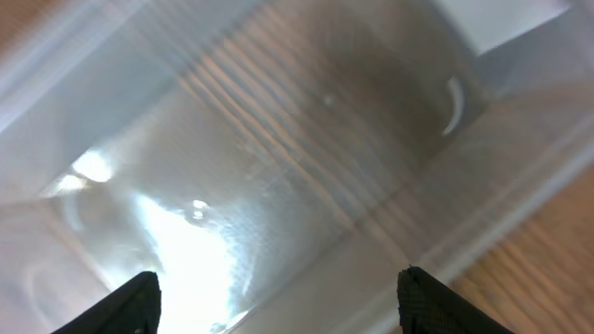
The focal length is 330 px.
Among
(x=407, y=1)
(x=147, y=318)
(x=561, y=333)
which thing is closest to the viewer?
(x=147, y=318)

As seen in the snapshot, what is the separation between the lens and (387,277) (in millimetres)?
242

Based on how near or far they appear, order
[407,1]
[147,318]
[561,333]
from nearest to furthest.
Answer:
[147,318]
[407,1]
[561,333]

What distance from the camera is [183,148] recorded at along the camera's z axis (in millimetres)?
230

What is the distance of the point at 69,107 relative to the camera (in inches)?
8.87

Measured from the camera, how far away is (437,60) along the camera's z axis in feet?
0.756

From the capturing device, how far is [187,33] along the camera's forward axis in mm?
224

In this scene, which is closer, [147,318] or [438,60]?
[147,318]

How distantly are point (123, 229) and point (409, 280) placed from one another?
210 millimetres

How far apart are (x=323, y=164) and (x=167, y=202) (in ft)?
0.372

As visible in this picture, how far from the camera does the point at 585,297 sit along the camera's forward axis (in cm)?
24.7

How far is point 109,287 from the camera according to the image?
0.236 m

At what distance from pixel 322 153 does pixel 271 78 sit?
0.207ft

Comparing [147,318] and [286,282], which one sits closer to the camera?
[147,318]

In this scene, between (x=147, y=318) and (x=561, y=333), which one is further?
(x=561, y=333)

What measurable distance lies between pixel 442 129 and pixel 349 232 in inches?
3.86

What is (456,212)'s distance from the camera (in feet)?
0.785

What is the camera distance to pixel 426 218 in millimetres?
239

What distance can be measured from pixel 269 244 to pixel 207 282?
53mm

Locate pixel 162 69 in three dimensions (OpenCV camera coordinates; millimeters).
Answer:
(-92, -67, 225)

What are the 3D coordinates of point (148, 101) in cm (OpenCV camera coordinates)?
(-10.2, -4.5, 22.7)

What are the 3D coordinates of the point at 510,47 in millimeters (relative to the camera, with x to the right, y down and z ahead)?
(149, -83, 232)

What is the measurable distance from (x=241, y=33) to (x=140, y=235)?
15.9 cm
